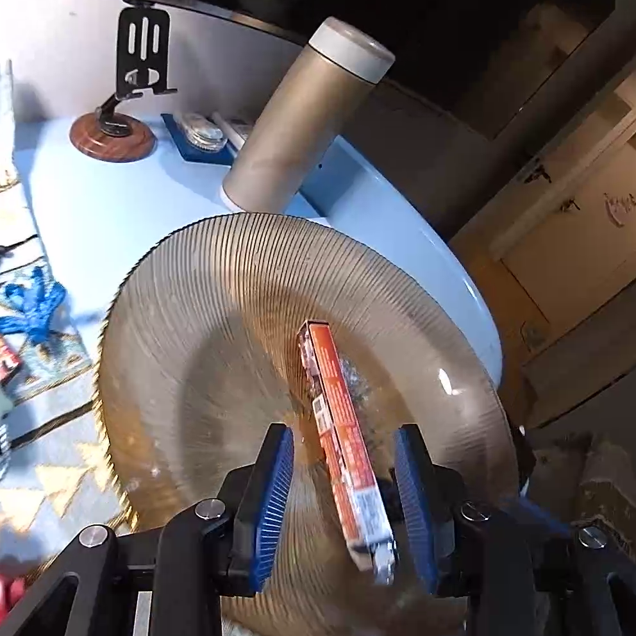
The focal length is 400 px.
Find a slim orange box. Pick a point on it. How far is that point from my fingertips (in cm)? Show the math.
Where the fingertips would meet: at (339, 437), depth ≈ 13.1 cm
Slim orange box: at (339, 414), depth ≈ 25.0 cm
Forward = object depth − fingertip depth = 25.0 − 13.1 = 11.9 cm
Right of the fingertips ≈ 0.0 cm
Down from the fingertips ≈ 1.6 cm
Straight-line distance = √(forward² + right² + down²) = √(11.9² + 0.0² + 1.6²) = 12.0 cm
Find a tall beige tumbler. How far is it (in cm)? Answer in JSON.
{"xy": [307, 119], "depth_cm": 29.3}
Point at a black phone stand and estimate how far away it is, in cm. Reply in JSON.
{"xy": [140, 68], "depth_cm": 26.2}
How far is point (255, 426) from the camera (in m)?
0.242
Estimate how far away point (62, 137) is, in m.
0.272
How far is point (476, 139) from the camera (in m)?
1.070
